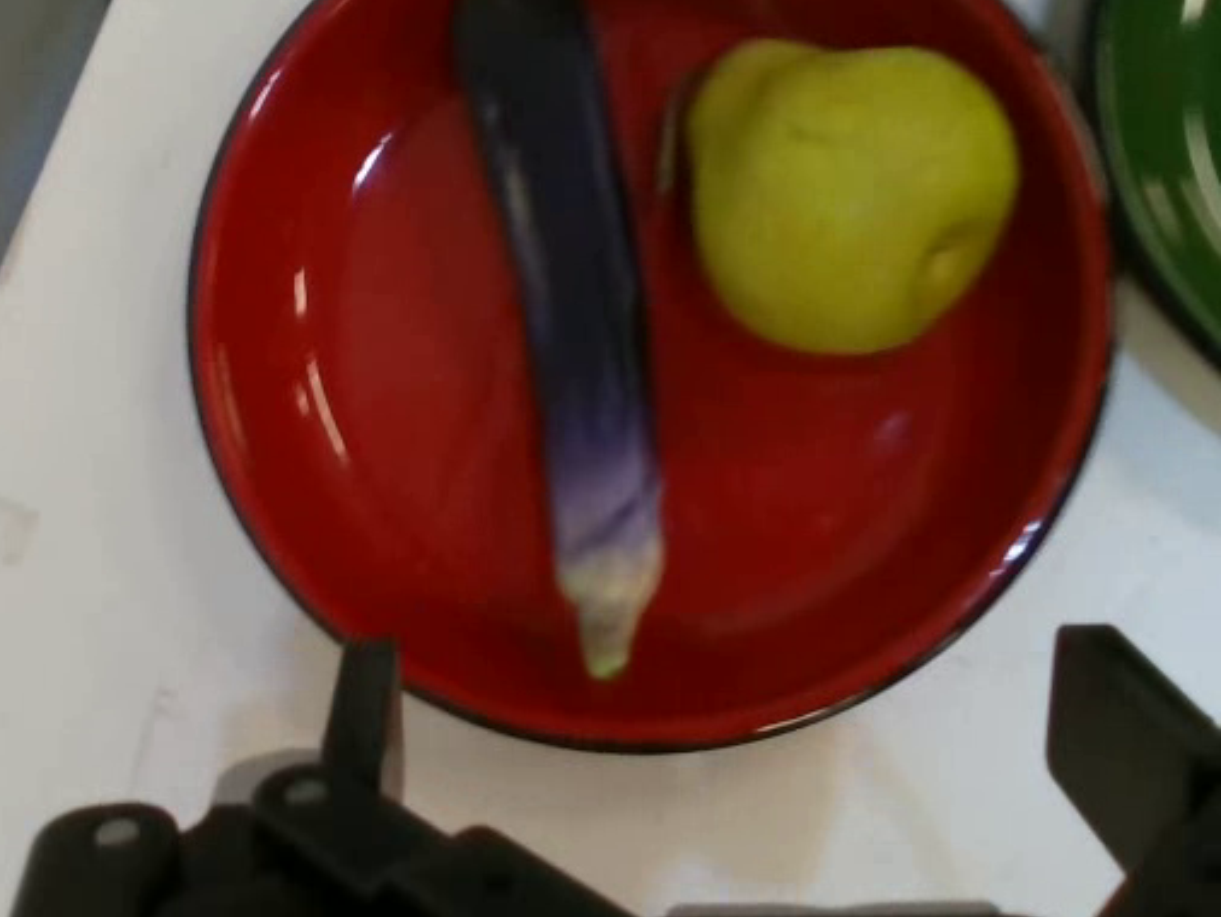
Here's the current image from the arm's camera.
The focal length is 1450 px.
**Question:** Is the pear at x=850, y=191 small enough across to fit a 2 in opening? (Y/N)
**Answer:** N

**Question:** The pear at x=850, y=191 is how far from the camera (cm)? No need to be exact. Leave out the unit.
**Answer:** 34

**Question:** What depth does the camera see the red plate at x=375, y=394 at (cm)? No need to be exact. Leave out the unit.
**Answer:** 43

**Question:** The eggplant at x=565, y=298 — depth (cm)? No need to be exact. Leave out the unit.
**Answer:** 38

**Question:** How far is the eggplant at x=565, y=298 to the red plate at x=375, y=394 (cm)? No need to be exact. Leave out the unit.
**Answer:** 7

